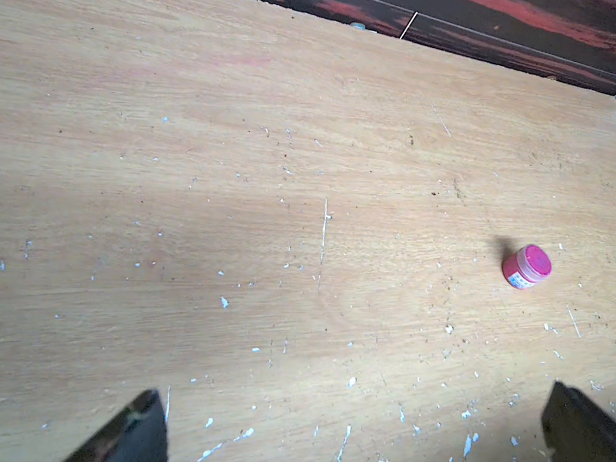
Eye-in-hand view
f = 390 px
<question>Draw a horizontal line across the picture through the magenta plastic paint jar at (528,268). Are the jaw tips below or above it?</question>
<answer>below</answer>
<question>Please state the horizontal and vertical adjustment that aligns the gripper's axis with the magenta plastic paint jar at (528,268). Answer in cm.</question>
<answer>17 to the right, 15 down</answer>
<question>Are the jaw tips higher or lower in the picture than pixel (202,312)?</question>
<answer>lower</answer>
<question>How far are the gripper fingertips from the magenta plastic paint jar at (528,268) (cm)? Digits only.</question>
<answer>32</answer>
